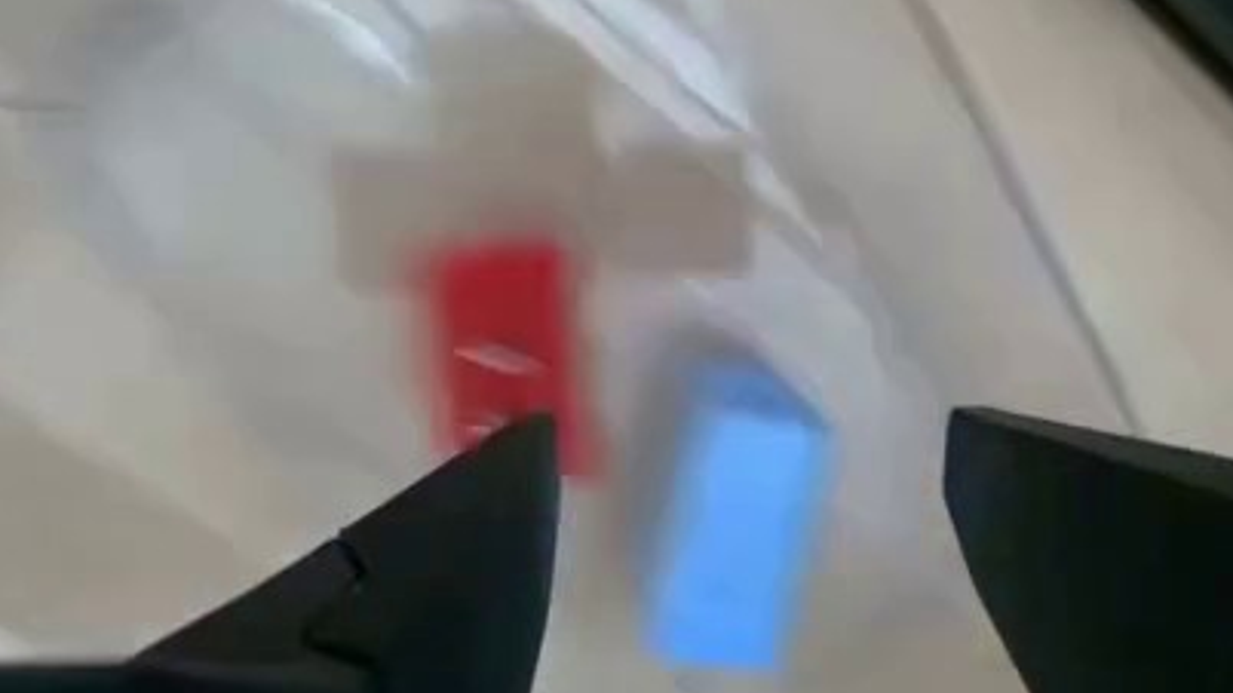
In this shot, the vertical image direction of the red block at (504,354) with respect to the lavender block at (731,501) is up.
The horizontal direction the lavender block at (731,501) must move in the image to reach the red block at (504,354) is left.
